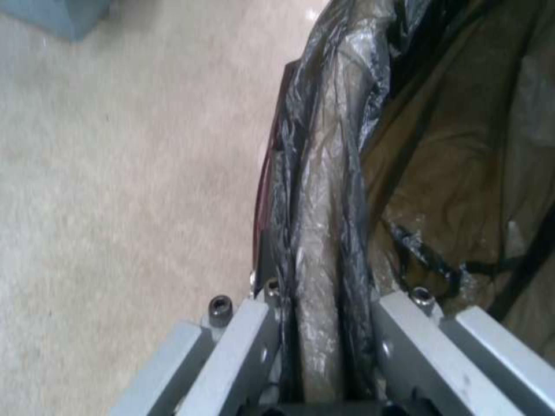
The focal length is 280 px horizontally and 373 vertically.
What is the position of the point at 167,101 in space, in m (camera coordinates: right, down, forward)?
(-0.210, -0.162, 0.546)

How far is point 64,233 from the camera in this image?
0.40m

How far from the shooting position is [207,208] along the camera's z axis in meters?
0.47

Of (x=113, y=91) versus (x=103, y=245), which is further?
(x=113, y=91)

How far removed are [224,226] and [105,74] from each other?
12.54 inches

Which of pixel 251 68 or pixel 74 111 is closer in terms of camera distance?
pixel 74 111

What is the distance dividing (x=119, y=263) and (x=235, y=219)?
0.18m

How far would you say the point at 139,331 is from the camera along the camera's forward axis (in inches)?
14.76

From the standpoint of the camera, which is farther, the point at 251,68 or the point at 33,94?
the point at 251,68

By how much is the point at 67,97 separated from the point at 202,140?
230mm

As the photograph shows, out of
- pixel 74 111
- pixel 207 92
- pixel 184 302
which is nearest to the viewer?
pixel 184 302

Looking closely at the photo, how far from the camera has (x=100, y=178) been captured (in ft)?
1.45

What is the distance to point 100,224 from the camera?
41.4 cm

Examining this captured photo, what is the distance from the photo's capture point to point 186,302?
40.3 cm

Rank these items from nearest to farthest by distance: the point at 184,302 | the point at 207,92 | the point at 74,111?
the point at 184,302, the point at 74,111, the point at 207,92

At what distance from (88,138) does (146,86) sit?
13.6cm

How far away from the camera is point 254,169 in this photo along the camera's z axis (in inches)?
20.80

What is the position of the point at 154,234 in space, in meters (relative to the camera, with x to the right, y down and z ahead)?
(-0.185, 0.025, 0.429)

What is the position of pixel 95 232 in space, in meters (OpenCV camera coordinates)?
(-0.262, 0.021, 0.409)

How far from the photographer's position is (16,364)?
1.079ft

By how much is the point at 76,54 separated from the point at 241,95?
1.014 ft

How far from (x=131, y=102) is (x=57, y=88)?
0.11 m

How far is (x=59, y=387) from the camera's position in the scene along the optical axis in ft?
1.08
